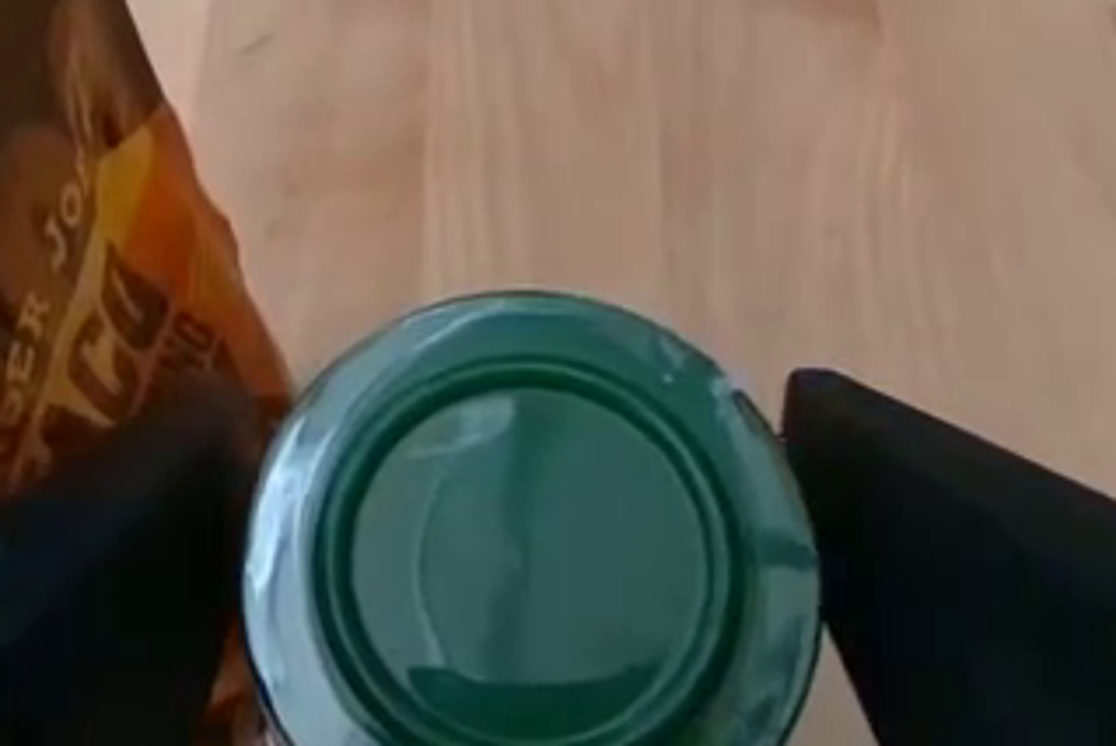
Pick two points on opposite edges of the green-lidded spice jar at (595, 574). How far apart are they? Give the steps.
Real size ≈ 4.3 cm
Edge pixels: (239, 574), (820, 574)
Size in the image = 820 - 239 = 581 px
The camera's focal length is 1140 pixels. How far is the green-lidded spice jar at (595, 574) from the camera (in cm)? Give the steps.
Depth = focal length * real size / size in the image = 1140 * 4.3 / 581 = 8.4 cm
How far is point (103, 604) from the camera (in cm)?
6.9
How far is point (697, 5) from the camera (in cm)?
23.7
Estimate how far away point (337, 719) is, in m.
0.082
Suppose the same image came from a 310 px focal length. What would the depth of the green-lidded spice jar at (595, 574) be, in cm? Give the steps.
Depth = focal length * real size / size in the image = 310 * 4.3 / 581 = 2.3 cm
